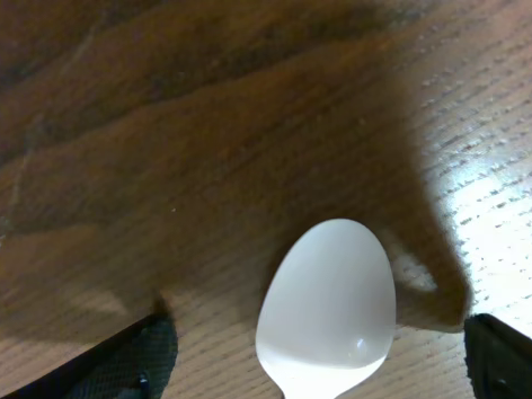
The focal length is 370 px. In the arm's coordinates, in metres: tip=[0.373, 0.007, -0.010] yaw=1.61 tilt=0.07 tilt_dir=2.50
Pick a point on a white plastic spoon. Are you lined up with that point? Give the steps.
White plastic spoon: pixel (327, 304)
Spot straight below the gripper: (311, 332)
Offset right in the image ≈ 0.004 m
Offset up in the image ≈ 0.012 m
Image right, in the arm's axes = (cos(yaw), sin(yaw)) = (cos(1.61), sin(1.61)) = (-0.039, 0.999)
Image up, in the arm's axes = (-sin(yaw), cos(yaw)) = (-0.999, -0.039)
Move = offset right · image right + offset up · image up = 0.004 · (-0.039, 0.999) + 0.012 · (-0.999, -0.039) = (-0.012, 0.004) m
New position = tip + move = (0.373, 0.007) + (-0.012, 0.004) = (0.361, 0.011) m
Distance to move = √((-0.012)² + 0.004²) = 0.013 m
Lined up (within 0.02 m)? 0.013 < 0.02, so yes
